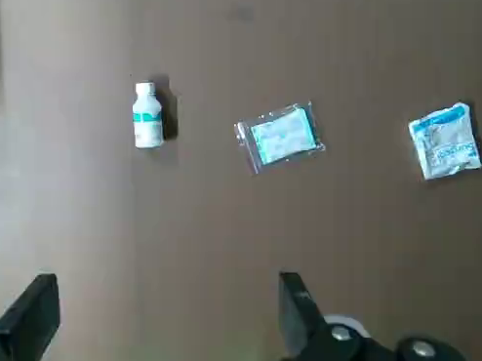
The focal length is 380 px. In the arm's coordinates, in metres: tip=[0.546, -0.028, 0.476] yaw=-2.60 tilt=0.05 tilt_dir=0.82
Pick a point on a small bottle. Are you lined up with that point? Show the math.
Small bottle: at (146, 107)
Where the gripper would land: (202, 140)
Error right in the image ≈ -0.084 m
Error up in the image ≈ 0.055 m
Image right, in the arm's axes = (cos(yaw), sin(yaw)) = (cos(-2.60), sin(-2.60)) = (-0.857, -0.516)
Image up, in the arm's axes = (-sin(yaw), cos(yaw)) = (0.516, -0.857)
Move = error right × image right + error up × image up = -0.084 × (-0.857, -0.516) + 0.055 × (0.516, -0.857) = (0.100, -0.004) m
New position = tip + move = (0.546, -0.028) + (0.100, -0.004) = (0.646, -0.032) m
Distance to move = √(0.100² + (-0.004)²) = 0.100 m
Lined up (within 0.02 m)? 0.100 ≥ 0.02, so no
